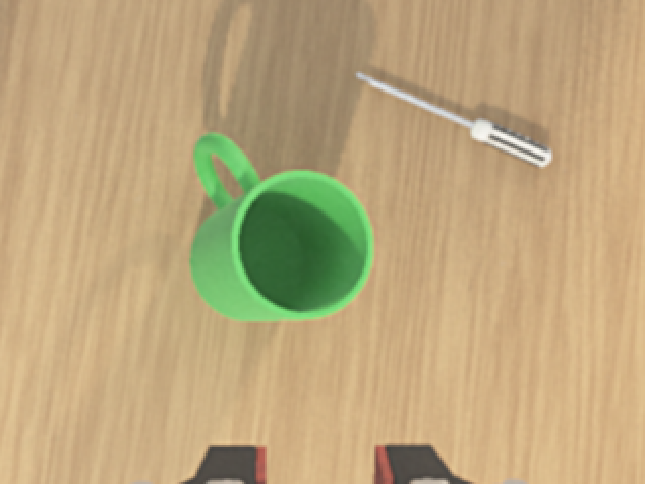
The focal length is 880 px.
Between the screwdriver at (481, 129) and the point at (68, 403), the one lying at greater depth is the screwdriver at (481, 129).
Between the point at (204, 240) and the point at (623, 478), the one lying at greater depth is the point at (623, 478).
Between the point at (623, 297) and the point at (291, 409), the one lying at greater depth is the point at (623, 297).
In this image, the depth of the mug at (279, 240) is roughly 0.522 m.
